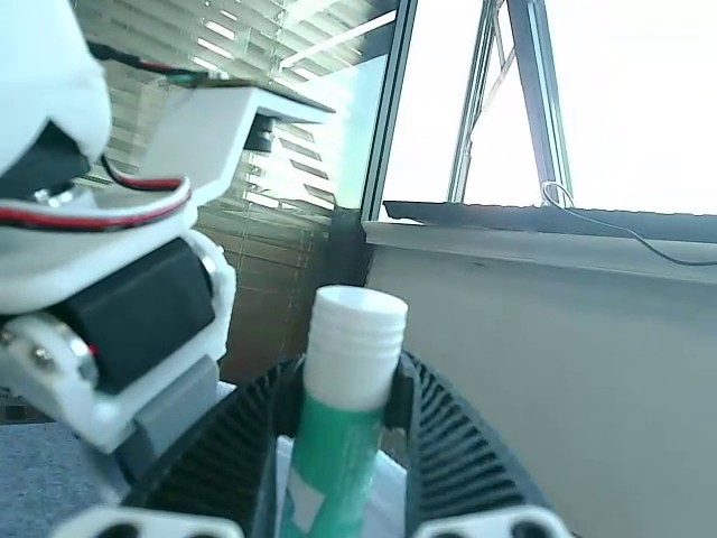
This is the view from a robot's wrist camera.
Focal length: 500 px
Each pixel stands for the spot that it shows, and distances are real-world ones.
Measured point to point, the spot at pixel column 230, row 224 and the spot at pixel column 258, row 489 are 0.613 meters apart.
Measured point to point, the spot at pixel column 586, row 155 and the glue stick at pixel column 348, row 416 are 0.960 meters apart.
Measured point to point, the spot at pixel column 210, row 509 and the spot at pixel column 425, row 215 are 0.557 meters apart.
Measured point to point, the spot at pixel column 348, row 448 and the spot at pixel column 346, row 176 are 0.661 meters apart.
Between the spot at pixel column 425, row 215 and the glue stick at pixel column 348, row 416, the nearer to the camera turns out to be the glue stick at pixel column 348, row 416.
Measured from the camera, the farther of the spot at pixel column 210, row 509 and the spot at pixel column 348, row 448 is the spot at pixel column 348, row 448.
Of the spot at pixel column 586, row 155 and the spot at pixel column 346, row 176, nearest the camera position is the spot at pixel column 346, row 176.
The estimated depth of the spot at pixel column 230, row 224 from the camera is 0.665 meters.
